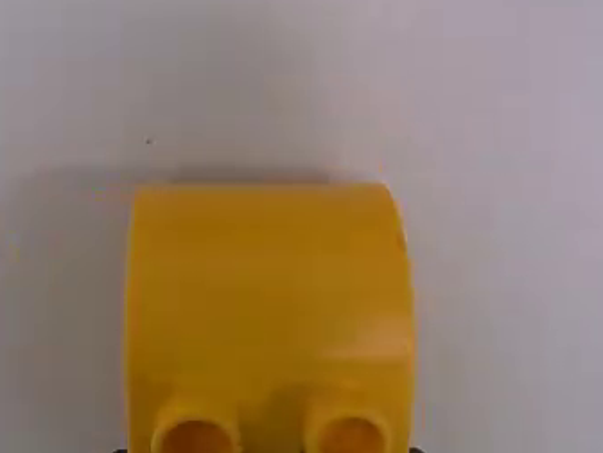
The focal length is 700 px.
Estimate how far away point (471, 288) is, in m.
0.10
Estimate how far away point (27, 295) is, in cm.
10.0
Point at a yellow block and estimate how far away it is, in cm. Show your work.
Position in the image: (273, 320)
Edges: (130, 414), (410, 414)
Size in the image = 410 - 130 = 280 px
Physical size ≈ 3.0 cm
Depth = focal length · physical size / size in the image = 700 · 3.0 / 280 = 7.5 cm
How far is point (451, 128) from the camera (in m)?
0.10
